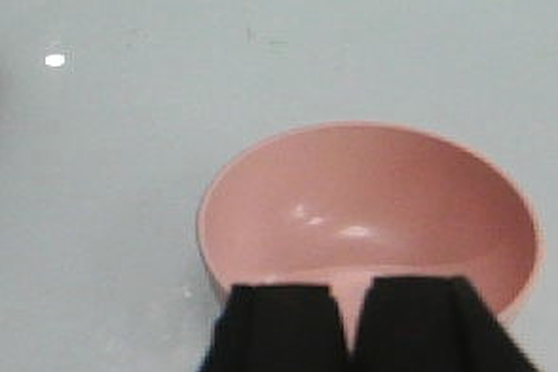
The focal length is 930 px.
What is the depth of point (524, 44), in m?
0.609
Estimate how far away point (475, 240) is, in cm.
39.9
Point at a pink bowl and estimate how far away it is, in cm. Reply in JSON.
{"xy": [340, 205], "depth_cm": 41.3}
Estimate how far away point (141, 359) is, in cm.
38.0
